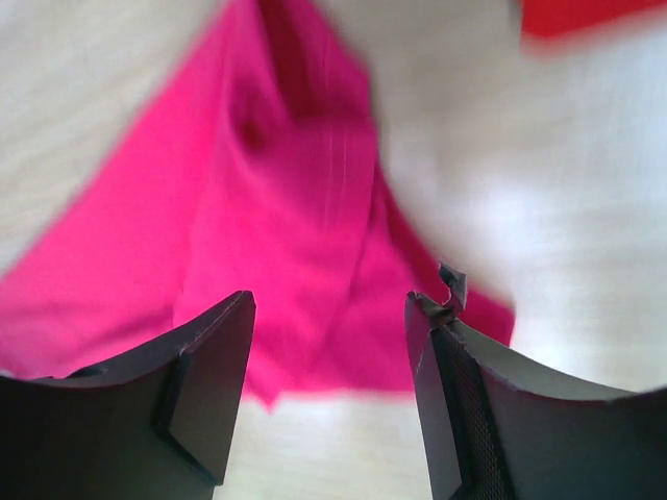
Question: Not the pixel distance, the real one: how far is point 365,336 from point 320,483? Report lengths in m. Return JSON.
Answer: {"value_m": 0.257}

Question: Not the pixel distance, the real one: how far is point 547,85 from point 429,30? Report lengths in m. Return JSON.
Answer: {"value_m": 0.048}

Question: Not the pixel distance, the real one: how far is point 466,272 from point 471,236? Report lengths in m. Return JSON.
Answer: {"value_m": 0.022}

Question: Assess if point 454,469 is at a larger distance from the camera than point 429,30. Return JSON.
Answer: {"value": false}

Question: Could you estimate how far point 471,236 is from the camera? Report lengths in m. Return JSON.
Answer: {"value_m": 0.195}

